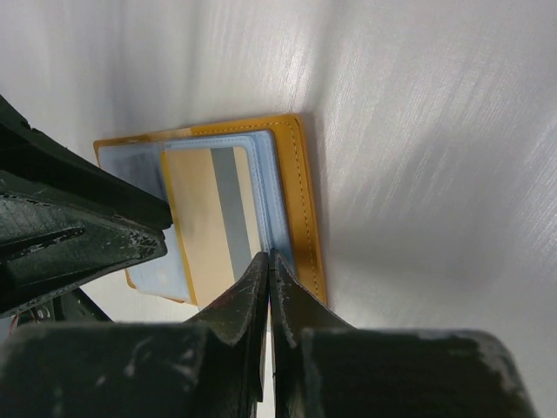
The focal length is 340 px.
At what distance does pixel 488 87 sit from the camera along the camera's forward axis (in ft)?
0.307

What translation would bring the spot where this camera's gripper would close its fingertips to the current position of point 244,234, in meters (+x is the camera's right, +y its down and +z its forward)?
(-0.012, -0.010, 0.003)

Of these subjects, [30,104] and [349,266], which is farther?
[30,104]

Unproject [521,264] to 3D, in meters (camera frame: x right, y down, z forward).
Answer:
(0.073, 0.016, 0.101)

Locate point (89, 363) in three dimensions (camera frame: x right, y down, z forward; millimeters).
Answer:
(-18, 14, 31)

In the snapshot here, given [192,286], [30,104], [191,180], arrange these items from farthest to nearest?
1. [30,104]
2. [192,286]
3. [191,180]

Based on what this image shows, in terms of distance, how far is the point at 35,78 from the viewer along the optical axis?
246 mm

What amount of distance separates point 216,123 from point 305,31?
2.26 inches

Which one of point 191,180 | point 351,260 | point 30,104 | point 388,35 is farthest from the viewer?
point 30,104

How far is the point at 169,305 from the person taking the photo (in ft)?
0.753

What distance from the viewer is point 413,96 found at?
0.105 m

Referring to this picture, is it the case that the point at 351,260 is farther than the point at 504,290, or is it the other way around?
the point at 351,260

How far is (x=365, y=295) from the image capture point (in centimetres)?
13.6

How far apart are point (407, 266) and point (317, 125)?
61 millimetres

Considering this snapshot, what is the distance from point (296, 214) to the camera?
0.451 ft

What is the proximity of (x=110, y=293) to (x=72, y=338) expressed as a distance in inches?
11.01

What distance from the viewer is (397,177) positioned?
11.5cm

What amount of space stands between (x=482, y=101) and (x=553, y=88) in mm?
15

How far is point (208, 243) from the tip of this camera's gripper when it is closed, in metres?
0.037

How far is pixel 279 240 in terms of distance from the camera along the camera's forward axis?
0.468ft

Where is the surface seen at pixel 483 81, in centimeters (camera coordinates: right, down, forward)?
(5.7, -3.6, 9.4)

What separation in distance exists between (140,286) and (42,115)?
0.507 feet

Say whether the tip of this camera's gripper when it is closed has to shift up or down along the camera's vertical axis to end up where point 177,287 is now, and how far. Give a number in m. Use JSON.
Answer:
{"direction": "down", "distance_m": 0.024}

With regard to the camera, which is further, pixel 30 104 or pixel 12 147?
pixel 30 104

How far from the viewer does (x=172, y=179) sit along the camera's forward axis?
0.561 ft

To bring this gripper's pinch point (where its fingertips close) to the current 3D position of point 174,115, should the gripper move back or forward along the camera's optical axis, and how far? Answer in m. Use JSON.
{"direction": "forward", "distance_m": 0.022}

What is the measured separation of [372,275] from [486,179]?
0.053m
